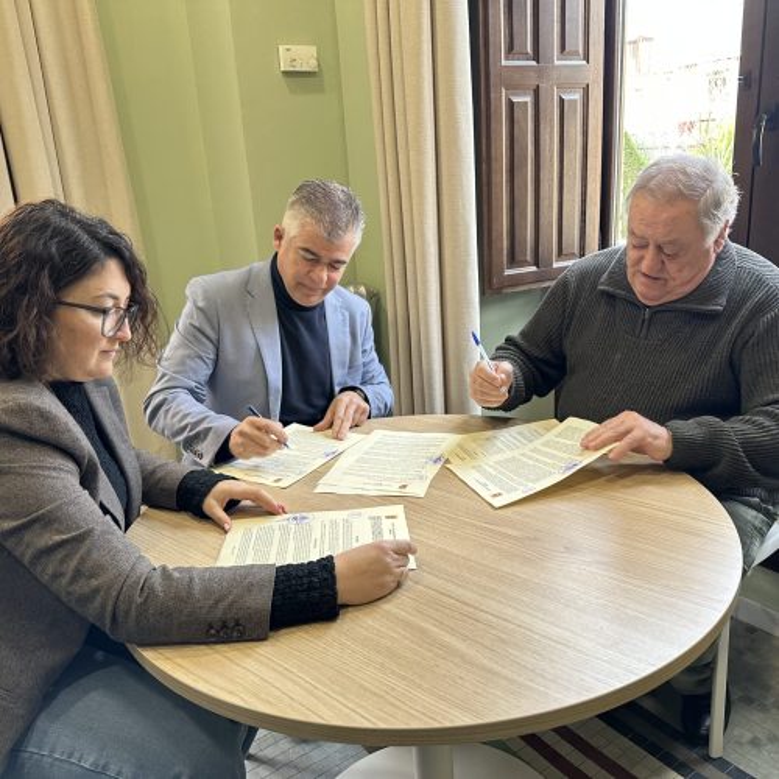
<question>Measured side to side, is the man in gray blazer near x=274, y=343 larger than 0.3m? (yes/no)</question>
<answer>yes</answer>
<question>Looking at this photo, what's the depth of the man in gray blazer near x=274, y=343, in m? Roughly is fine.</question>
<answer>2.26m</answer>
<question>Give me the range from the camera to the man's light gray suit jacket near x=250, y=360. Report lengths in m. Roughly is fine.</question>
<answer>2.25m</answer>
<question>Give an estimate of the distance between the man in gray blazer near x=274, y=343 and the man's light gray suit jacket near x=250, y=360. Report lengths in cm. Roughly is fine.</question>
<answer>6cm</answer>
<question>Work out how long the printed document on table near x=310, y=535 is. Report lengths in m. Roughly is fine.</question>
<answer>0.29m</answer>
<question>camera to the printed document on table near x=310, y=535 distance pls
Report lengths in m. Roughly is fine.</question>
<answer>1.66m</answer>
